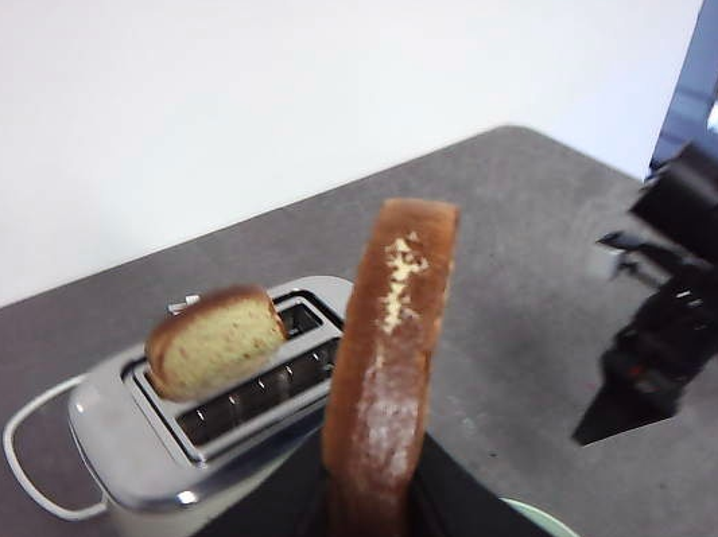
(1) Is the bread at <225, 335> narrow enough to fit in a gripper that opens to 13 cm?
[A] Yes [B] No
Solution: [A] Yes
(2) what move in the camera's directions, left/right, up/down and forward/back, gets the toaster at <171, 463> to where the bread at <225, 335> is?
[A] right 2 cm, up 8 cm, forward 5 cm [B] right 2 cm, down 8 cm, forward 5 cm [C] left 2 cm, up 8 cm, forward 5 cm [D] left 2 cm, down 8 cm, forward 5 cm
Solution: [A] right 2 cm, up 8 cm, forward 5 cm
